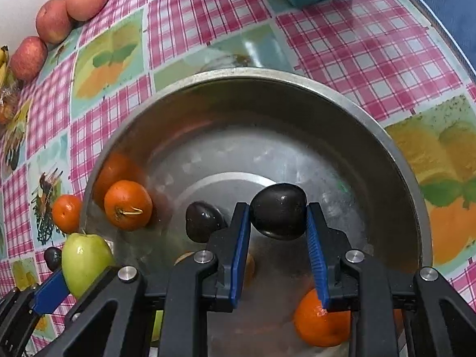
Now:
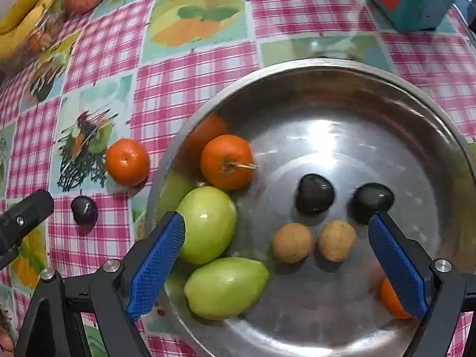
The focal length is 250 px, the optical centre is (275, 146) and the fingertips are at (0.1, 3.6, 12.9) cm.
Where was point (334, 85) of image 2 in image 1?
[214, 98]
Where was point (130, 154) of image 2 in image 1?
[67, 208]
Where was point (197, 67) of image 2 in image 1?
[108, 113]
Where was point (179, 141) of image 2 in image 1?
[88, 193]
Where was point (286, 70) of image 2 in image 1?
[160, 99]
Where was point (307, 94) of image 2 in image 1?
[196, 114]
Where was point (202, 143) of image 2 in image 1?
[107, 190]
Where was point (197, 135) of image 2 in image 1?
[101, 184]
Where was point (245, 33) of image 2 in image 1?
[142, 67]
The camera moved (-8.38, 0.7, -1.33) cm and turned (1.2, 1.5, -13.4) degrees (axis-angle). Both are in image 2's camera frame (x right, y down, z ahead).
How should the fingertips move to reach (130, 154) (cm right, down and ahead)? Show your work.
Match in image 1: (67, 208)
Lens distortion: too large to triangulate
Estimated depth ~ 16.0 cm
Right of the camera ~ -10.5 cm
Down from the camera ~ 0.6 cm
From the fingertips = (right, down, depth) - fingertips = (-10.5, 0.6, 16.0) - (0.1, 3.6, 12.9) = (-10.6, -3.0, 3.1) cm
Would closing now pinch that exact spot? no
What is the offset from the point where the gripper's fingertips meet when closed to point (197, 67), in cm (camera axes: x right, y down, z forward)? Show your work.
Match in image 1: (108, 113)
Lens distortion: too large to triangulate
Estimated depth ~ 21.1 cm
Right of the camera ~ -7.0 cm
Down from the camera ~ -7.2 cm
From the fingertips = (right, down, depth) - fingertips = (-7.0, -7.2, 21.1) - (0.1, 3.6, 12.9) = (-7.1, -10.8, 8.2) cm
Would closing now pinch that exact spot? no
